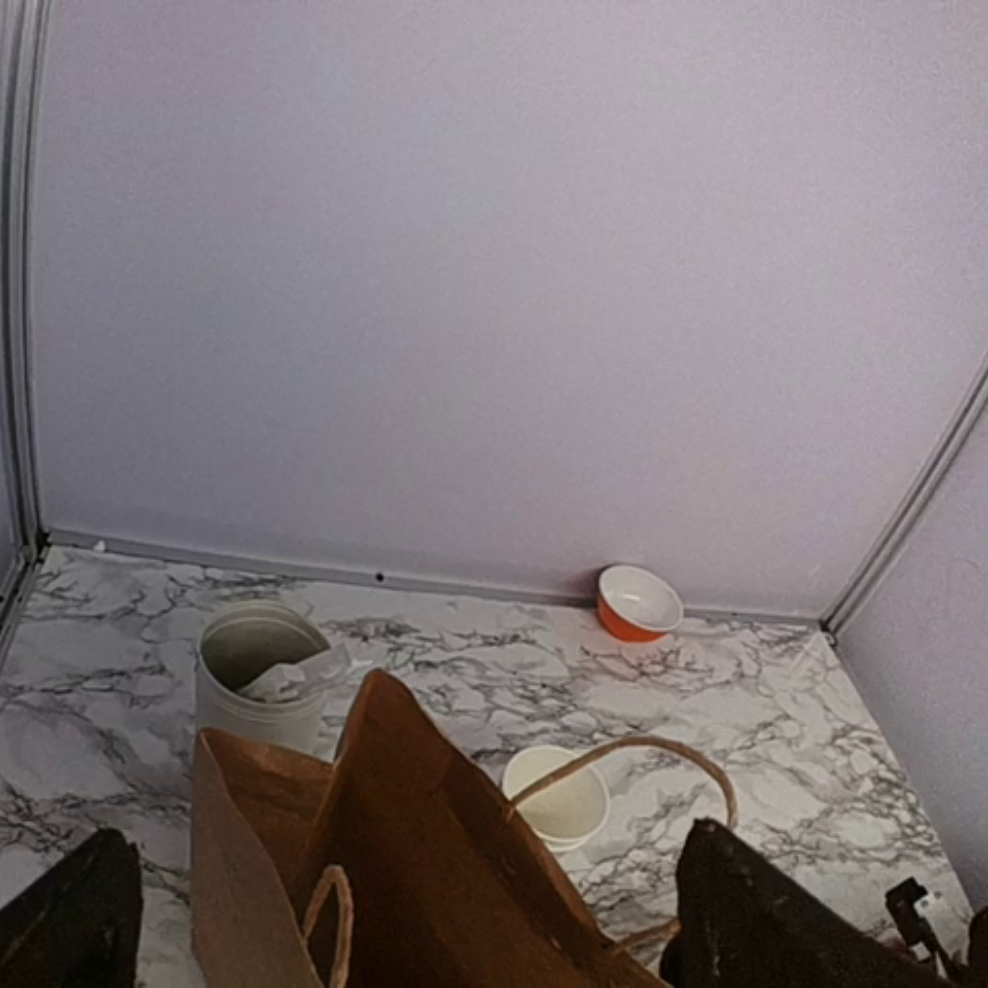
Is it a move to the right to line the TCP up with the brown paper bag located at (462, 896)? Yes.
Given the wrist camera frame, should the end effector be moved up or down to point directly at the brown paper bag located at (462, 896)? Down.
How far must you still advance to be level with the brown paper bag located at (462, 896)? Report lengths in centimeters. 13.3 cm.
